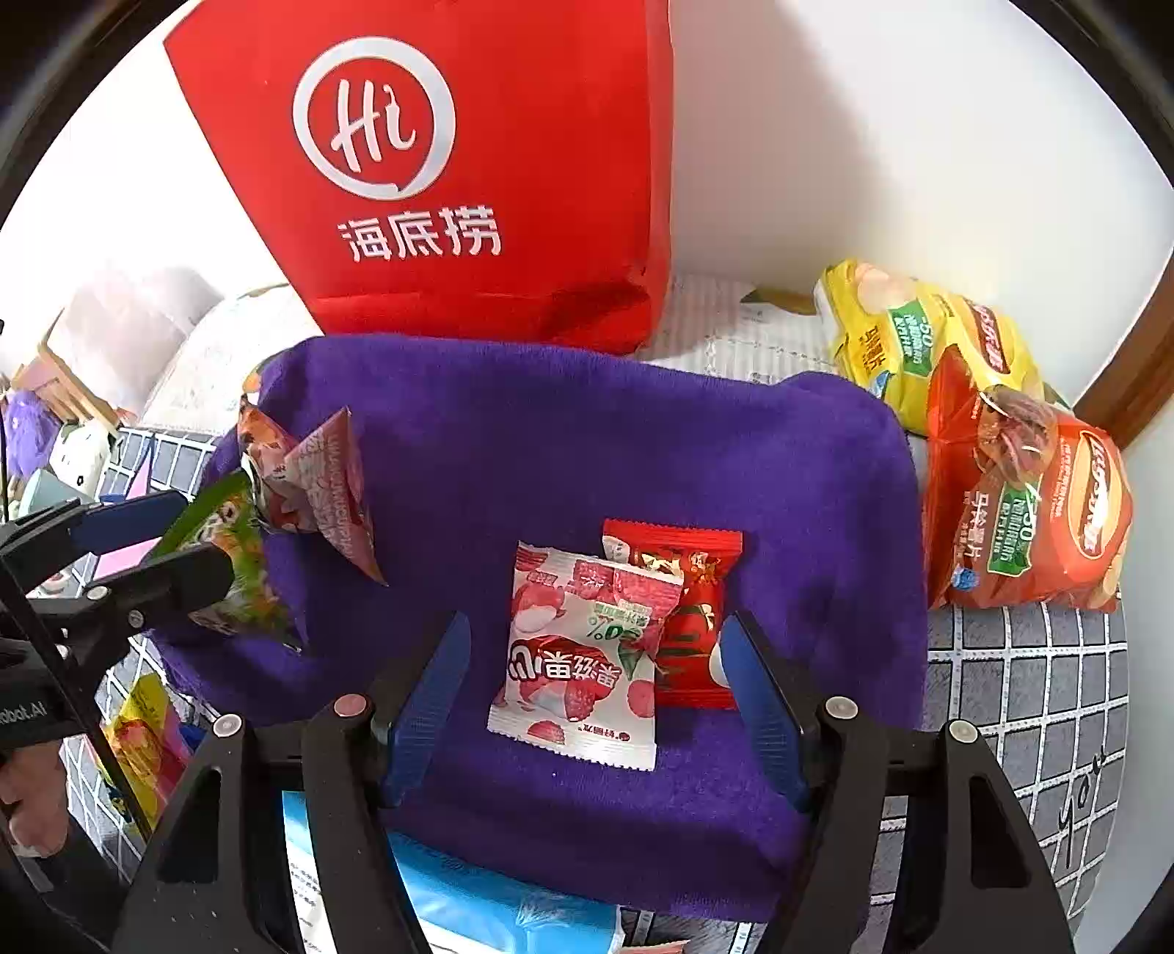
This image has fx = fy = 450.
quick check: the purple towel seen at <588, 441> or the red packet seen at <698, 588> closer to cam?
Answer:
Pretty sure it's the red packet.
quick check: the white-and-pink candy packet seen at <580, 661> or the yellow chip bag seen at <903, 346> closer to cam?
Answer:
Pretty sure it's the white-and-pink candy packet.
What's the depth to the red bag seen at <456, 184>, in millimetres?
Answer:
About 148 millimetres from the camera.
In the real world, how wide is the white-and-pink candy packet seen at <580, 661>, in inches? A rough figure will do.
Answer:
Around 2 inches across.
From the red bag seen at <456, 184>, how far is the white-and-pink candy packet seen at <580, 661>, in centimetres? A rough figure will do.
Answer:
Roughly 19 centimetres.
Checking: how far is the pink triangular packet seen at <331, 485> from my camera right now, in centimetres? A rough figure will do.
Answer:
About 16 centimetres.
